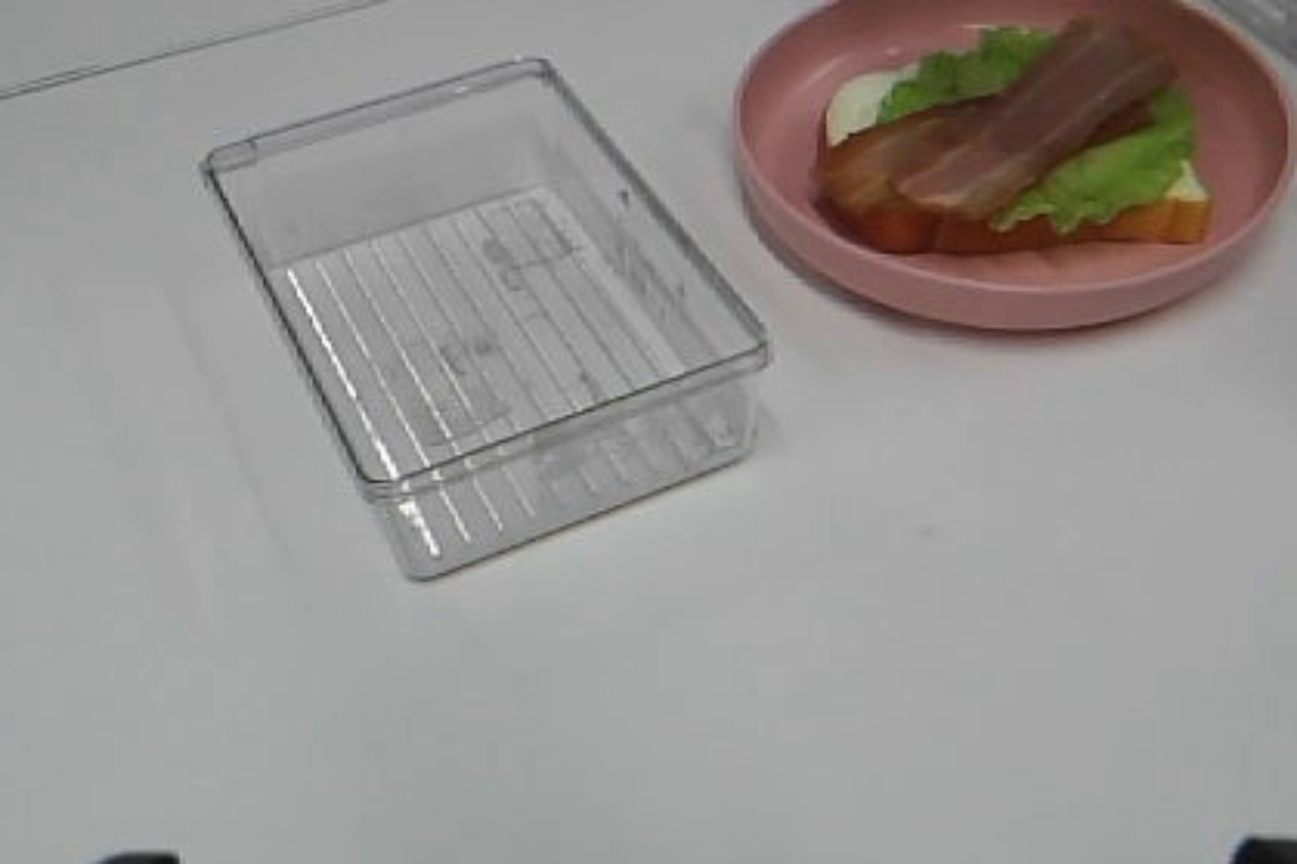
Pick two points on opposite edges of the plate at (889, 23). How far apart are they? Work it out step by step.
Actual size ≈ 20.1 cm
Opposite edges: (738, 119), (1285, 183)
Apparent size = sqrt((1285 - 738)^2 + (183 - 119)^2) = 551 px
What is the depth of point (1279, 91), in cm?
57.6
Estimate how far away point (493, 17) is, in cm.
69.0
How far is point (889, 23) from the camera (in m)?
0.636
